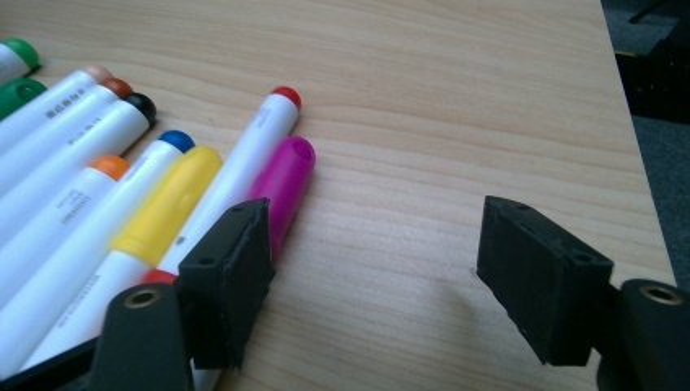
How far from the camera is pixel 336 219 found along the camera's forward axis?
0.130 meters

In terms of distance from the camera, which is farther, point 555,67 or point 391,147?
point 555,67

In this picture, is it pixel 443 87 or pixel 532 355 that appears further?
pixel 443 87

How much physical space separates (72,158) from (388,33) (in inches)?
6.35

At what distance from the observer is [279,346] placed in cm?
10.5

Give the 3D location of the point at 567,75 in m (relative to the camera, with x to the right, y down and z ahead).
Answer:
(0.112, -0.060, 0.176)

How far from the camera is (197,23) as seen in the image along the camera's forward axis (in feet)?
0.665

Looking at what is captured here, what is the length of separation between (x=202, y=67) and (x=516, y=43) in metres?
0.168

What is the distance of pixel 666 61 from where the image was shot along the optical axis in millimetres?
1170

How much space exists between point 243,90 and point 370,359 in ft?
0.431

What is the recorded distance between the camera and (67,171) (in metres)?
0.125

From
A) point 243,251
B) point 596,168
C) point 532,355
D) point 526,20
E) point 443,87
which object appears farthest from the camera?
point 526,20

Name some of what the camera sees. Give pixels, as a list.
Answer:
- magenta marker (285, 183)

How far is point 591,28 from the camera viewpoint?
199 millimetres

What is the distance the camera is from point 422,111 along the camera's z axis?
6.36 inches

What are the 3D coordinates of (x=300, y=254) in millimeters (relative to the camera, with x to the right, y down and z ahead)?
(-15, 20, 122)

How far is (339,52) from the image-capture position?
187 millimetres

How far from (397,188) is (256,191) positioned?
5.4cm
